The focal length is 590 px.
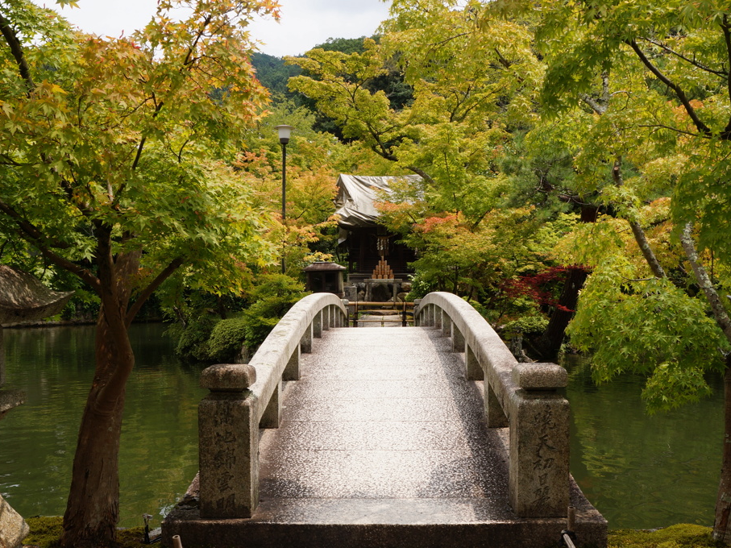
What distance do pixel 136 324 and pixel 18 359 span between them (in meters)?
14.7

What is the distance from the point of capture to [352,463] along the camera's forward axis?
17.1ft

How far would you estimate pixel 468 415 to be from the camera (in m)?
6.21

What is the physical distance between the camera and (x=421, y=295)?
20.0 m

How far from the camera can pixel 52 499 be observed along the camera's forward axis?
10.4m

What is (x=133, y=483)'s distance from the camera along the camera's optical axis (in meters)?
10.9

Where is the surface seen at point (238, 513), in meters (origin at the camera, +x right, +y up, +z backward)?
(-0.91, -1.71, -4.25)

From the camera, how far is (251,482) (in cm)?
427

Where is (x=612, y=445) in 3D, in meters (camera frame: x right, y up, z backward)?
(5.22, -3.62, -12.47)

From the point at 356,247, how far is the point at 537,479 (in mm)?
25328

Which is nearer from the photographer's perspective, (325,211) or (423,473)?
(423,473)

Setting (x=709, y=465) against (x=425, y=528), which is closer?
(x=425, y=528)

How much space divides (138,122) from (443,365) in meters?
4.94

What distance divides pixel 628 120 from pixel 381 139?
2268cm

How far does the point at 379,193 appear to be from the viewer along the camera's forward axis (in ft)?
74.9

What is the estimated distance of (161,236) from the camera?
5.35 metres

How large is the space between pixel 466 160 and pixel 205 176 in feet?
52.3

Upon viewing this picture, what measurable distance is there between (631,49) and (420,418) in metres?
5.52

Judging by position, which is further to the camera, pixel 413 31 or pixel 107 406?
pixel 413 31

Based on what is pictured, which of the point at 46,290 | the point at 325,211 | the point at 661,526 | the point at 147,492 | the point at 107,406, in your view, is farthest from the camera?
the point at 325,211

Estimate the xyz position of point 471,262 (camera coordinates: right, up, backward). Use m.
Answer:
(2.88, 0.32, -16.02)

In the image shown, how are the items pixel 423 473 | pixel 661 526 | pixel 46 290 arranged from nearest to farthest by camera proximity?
pixel 46 290, pixel 423 473, pixel 661 526

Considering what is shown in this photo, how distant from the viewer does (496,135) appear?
21301 mm
